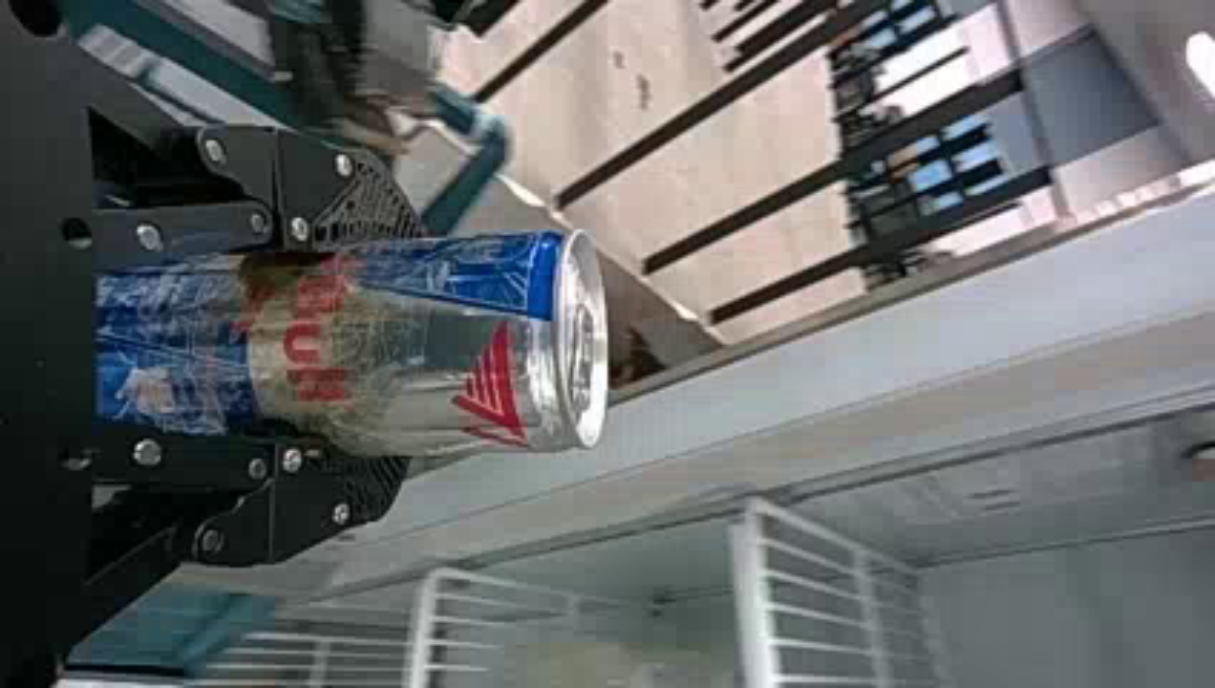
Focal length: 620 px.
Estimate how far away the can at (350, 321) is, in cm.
14.0
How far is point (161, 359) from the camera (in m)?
0.138
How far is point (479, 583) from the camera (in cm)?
52.5
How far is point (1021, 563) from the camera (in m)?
0.516
